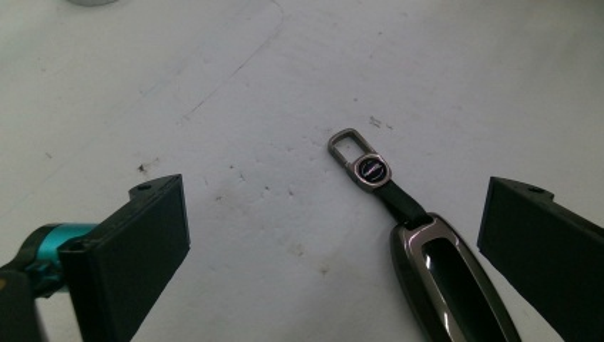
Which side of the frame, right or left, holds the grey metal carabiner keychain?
right

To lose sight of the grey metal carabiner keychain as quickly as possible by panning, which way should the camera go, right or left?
left

